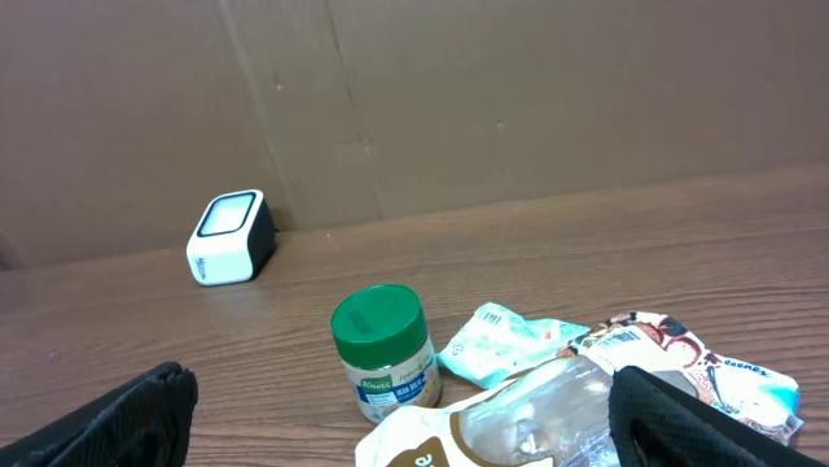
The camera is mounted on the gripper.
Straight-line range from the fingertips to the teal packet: 25.0 centimeters.
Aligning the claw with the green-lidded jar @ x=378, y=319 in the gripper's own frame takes 2.3 centimeters to the left and 10.1 centimeters down.
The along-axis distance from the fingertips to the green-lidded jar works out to 16.3 centimeters.
